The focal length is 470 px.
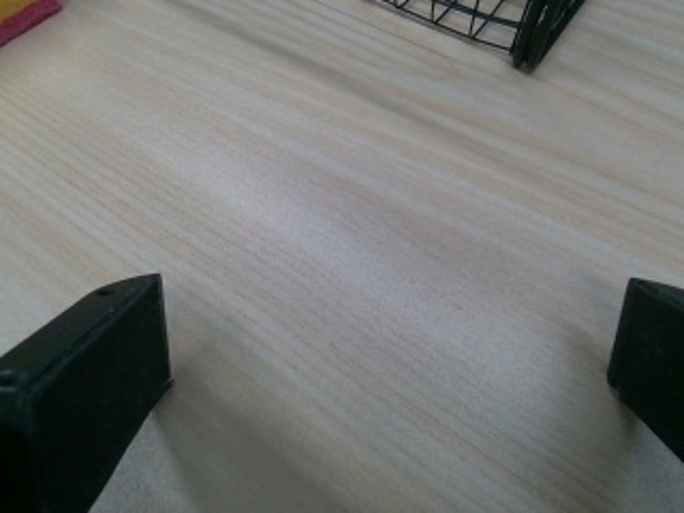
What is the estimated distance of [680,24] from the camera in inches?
5.75

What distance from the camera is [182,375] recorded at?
0.10 m

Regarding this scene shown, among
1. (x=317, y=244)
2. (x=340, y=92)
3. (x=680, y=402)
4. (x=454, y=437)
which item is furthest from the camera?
(x=340, y=92)

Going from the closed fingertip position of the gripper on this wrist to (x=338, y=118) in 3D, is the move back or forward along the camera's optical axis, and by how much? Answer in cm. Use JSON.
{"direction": "forward", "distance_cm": 1.8}

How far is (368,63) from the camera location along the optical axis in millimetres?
140

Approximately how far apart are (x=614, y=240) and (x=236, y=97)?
108 mm

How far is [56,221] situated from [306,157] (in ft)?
0.22

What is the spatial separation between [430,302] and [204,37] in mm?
111

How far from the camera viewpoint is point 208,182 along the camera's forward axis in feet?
0.40

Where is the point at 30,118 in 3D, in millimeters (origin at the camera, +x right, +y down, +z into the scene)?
(-90, -40, 133)

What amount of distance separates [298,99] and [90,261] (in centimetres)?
7.1

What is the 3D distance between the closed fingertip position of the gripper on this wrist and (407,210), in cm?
2.2

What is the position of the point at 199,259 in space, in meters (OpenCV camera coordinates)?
(-0.034, 0.001, 0.111)

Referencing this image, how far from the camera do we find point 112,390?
0.07 m

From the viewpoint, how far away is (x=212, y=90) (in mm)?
136

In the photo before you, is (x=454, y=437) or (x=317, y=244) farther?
(x=317, y=244)

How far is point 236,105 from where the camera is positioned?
0.13m

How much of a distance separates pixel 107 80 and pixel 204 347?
0.303 feet

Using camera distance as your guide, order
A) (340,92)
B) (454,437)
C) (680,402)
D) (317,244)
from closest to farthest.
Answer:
(680,402)
(454,437)
(317,244)
(340,92)

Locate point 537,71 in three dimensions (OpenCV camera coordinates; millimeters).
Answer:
(58, -55, 137)

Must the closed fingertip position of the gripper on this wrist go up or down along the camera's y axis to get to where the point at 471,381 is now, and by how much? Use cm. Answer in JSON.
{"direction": "down", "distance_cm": 1.7}

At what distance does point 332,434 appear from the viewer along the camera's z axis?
0.09 meters

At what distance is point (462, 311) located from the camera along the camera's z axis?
0.340 feet

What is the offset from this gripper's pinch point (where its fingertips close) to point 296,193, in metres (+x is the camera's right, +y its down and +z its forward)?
(-0.020, -0.025, 0.007)

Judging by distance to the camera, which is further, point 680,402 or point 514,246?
point 514,246

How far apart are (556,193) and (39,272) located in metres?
0.13
